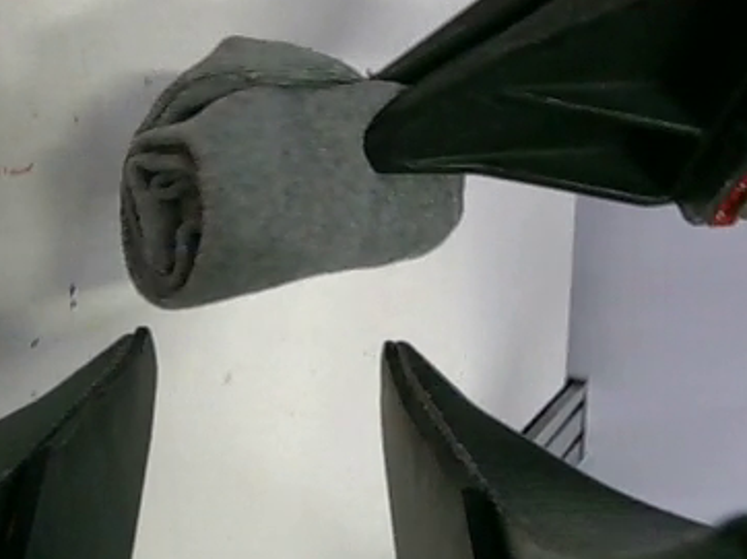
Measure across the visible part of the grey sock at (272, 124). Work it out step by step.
True size ≈ 5.4 cm
Opposite edges: (253, 39), (306, 277)
Size in the image = sqrt((306 - 253)^2 + (277 - 39)^2) = 244 px
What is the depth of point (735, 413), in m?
0.597
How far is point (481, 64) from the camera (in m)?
0.176
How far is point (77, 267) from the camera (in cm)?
21.3
